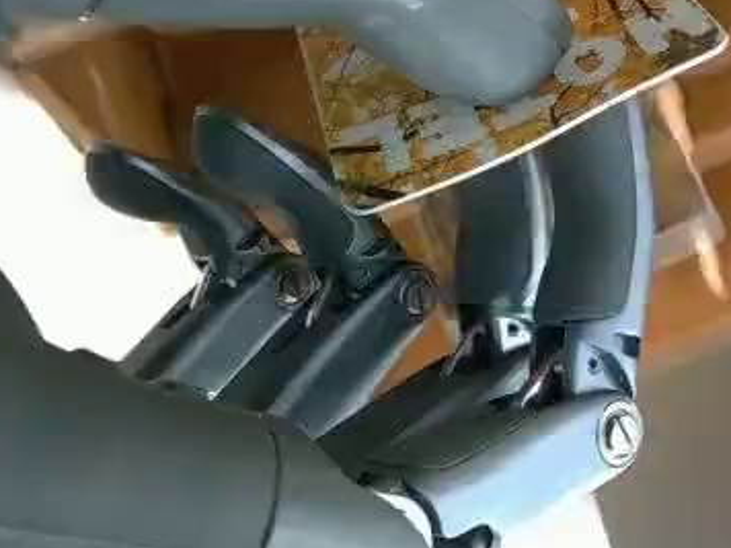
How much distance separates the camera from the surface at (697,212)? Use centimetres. 16.2 centimetres
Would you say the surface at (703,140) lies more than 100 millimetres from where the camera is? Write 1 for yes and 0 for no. 1
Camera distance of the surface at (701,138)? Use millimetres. 197 millimetres
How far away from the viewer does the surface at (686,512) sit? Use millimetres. 340 millimetres
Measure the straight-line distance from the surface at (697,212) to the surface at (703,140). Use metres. 0.043 metres
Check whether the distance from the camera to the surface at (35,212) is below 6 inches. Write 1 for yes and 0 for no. 0
